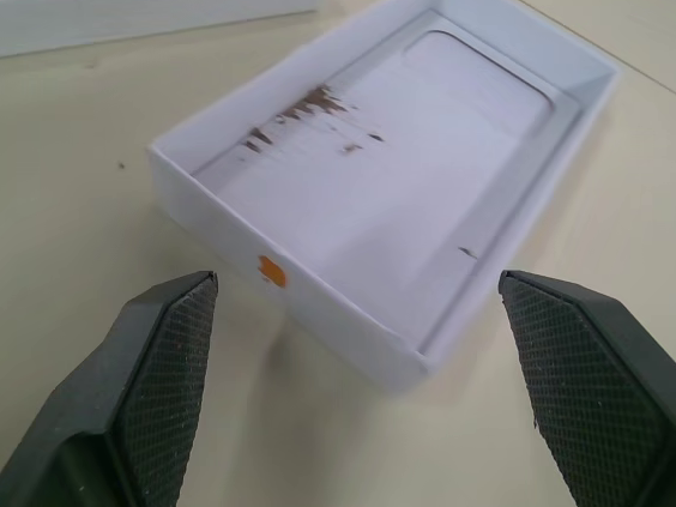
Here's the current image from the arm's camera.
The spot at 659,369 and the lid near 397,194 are 12cm apart.
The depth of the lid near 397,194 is 18cm.
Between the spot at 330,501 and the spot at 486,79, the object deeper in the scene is the spot at 486,79.
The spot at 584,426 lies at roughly 7cm from the camera.
